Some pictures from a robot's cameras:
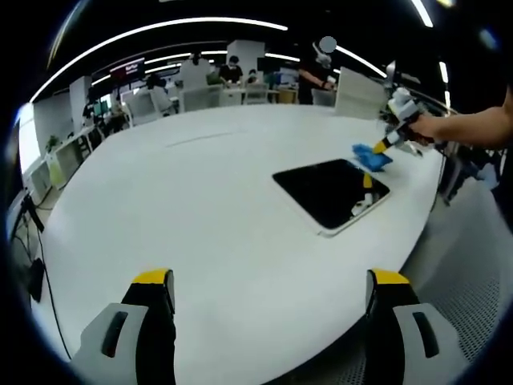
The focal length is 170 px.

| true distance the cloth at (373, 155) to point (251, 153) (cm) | 33.1 |
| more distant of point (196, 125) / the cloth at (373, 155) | point (196, 125) |
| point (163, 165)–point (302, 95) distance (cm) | 161.8 |
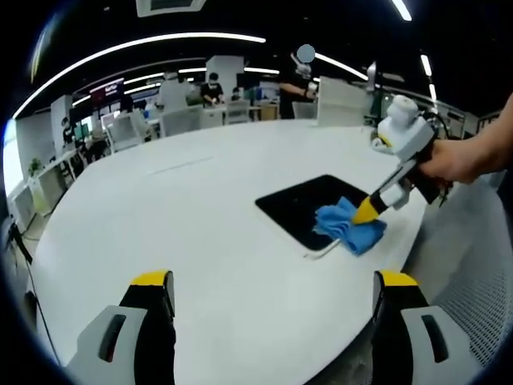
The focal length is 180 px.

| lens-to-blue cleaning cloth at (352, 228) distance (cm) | 23.7 |
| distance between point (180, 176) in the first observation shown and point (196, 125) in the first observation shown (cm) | 43.0 |
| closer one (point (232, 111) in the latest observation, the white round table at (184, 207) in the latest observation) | white round table at (184, 207) in the latest observation |
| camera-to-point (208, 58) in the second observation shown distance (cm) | 423.9 |
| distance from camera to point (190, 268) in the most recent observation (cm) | 20.9 |
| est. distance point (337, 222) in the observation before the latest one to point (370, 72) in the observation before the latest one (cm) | 704.3 |
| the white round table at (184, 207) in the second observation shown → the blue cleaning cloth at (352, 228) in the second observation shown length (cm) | 30.4 |
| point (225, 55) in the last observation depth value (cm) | 429.0 |
